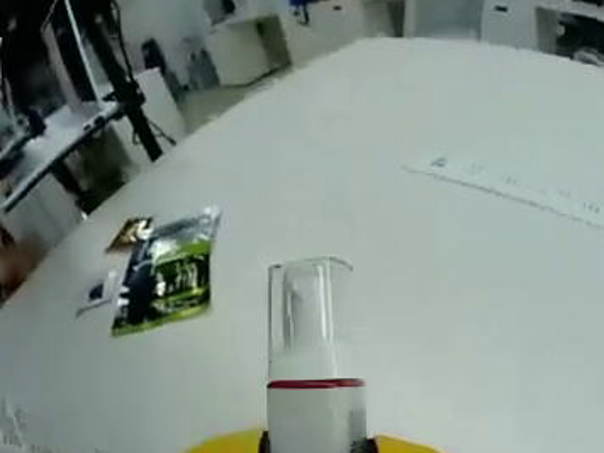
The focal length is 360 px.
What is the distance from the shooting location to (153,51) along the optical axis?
3.538 m

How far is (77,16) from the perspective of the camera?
1.423ft

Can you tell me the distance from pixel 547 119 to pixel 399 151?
0.764 ft

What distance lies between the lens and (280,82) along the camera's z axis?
0.772 m

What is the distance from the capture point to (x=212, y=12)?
334.9cm

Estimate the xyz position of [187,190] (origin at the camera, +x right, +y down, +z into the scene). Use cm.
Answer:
(-16.0, -5.2, 48.2)

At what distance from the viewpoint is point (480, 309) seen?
0.745 ft

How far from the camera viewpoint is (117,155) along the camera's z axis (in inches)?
70.14

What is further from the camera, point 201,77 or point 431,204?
point 201,77

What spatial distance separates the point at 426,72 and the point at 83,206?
63.73 inches

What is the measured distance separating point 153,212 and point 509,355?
45.1 centimetres

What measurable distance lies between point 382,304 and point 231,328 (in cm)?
12.2

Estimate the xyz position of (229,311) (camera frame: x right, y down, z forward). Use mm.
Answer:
(-61, 71, 293)

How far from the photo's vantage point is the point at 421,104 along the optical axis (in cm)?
50.1

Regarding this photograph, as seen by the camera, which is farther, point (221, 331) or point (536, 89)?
point (536, 89)

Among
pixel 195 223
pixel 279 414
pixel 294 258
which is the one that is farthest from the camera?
pixel 195 223

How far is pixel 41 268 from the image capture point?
47.4 centimetres

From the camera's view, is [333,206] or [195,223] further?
[195,223]

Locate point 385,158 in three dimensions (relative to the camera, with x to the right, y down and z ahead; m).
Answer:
(0.097, -0.081, 0.405)

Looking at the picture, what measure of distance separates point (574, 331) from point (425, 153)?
26.3 cm

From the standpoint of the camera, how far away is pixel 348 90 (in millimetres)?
611

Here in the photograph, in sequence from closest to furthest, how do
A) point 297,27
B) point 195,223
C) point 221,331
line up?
point 221,331
point 195,223
point 297,27

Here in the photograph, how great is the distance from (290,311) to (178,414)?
18.7 cm
